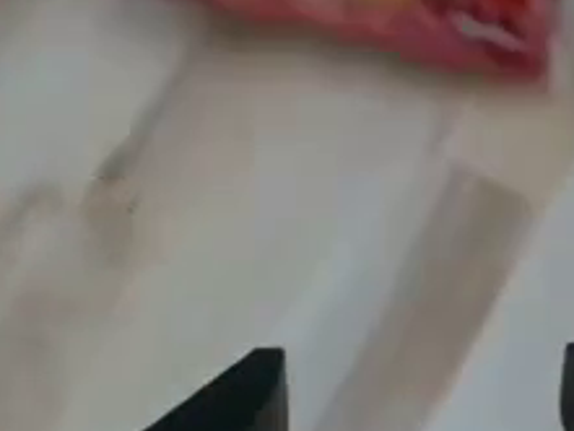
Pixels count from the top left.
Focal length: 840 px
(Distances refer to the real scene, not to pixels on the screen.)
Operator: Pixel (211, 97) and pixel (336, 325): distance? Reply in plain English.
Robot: Close to 93 mm.
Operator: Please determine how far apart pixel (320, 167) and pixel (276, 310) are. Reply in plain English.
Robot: 48 mm or so.
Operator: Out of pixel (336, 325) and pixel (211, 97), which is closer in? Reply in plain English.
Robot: Pixel (336, 325) sits closer.
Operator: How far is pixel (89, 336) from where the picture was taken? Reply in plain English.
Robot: That's 258 mm.
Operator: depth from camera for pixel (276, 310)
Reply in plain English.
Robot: Around 248 mm.
